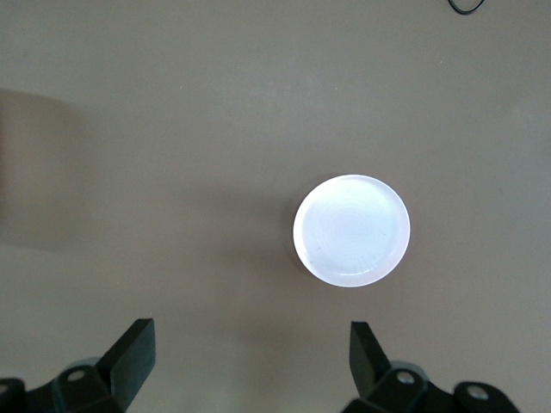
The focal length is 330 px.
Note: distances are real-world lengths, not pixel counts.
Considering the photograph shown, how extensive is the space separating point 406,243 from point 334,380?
0.932 feet

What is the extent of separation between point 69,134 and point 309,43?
0.410 m

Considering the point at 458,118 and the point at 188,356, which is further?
the point at 188,356

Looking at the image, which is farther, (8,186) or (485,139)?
(8,186)

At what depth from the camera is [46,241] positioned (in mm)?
572

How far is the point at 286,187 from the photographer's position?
541 mm

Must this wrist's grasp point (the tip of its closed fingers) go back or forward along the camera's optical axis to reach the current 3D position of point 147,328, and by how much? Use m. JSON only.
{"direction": "back", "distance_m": 0.023}

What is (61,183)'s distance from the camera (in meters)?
0.553

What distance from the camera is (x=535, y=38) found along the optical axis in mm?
488

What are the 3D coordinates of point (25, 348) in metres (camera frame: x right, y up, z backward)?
(-0.466, -0.261, -0.610)

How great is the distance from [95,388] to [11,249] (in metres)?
0.628

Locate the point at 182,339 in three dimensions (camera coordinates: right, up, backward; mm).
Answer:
(-172, -236, -595)

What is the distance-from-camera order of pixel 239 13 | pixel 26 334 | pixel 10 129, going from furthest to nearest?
pixel 26 334, pixel 10 129, pixel 239 13

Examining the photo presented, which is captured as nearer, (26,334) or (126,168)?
(126,168)

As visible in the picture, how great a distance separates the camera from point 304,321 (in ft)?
1.903

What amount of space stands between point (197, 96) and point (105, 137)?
16.6 cm

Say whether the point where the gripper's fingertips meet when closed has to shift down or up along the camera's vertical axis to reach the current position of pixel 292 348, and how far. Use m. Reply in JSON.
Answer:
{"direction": "down", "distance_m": 0.189}

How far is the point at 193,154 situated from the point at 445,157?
401 mm

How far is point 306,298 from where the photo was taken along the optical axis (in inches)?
22.55

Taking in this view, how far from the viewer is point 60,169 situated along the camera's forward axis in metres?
0.549

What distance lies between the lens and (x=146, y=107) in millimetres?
527

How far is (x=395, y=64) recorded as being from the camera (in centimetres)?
50.2

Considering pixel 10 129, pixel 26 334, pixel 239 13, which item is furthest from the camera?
pixel 26 334

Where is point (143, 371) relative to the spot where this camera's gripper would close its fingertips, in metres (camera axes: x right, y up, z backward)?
(-0.045, -0.008, 0.027)

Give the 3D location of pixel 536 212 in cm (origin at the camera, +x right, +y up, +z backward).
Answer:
(41.7, -0.7, -53.2)

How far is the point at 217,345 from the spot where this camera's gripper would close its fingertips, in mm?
479

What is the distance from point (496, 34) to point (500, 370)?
0.556 metres
